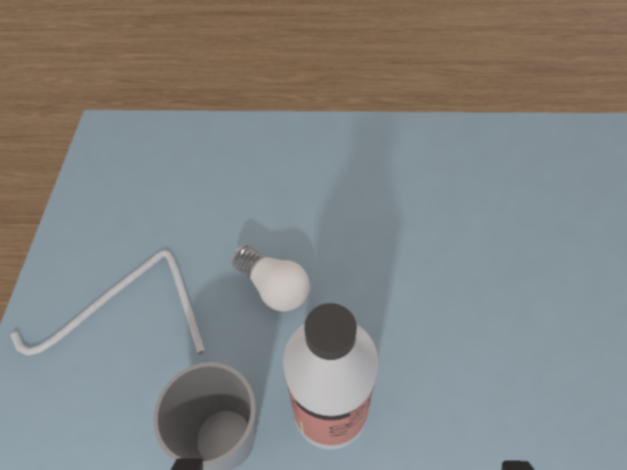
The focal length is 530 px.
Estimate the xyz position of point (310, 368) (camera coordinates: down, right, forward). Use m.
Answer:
(0.080, -0.002, 0.316)

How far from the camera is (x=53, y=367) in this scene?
0.47 metres

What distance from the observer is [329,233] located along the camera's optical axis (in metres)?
0.54

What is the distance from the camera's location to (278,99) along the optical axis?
1.66 meters

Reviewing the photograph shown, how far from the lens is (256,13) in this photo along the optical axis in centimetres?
191.6

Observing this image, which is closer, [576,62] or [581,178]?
[581,178]

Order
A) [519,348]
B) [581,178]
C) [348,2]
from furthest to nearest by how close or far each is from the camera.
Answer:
[348,2]
[581,178]
[519,348]

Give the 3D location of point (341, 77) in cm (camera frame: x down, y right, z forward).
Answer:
(-51.1, 9.1, 171.1)

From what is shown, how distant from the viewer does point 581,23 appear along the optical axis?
6.014ft

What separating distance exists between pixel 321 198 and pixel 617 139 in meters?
0.35

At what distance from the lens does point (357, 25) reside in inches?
73.17

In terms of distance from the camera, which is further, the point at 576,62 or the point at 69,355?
the point at 576,62

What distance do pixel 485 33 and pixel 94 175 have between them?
160.8 centimetres

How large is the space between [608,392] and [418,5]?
1.76 metres

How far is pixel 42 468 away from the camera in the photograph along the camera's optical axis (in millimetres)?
426

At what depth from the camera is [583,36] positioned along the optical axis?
1.79 metres

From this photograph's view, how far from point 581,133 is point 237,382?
48.6 centimetres
